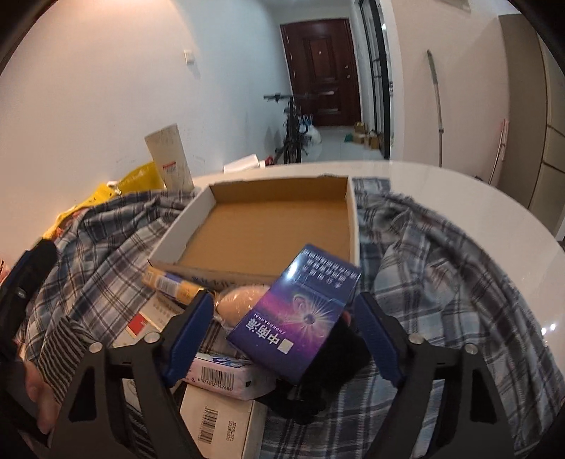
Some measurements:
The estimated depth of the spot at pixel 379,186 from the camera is 35.4 cm.
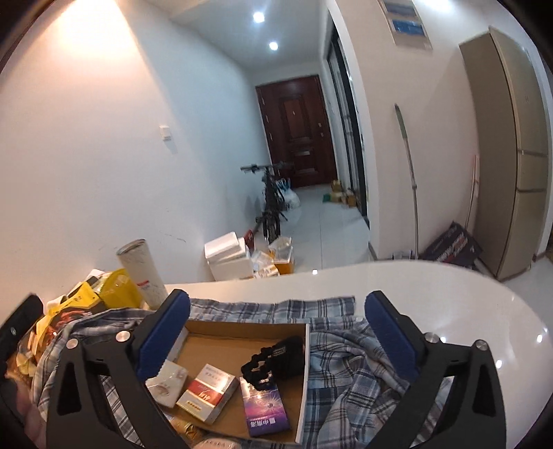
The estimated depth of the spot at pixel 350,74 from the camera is 116.7 cm.
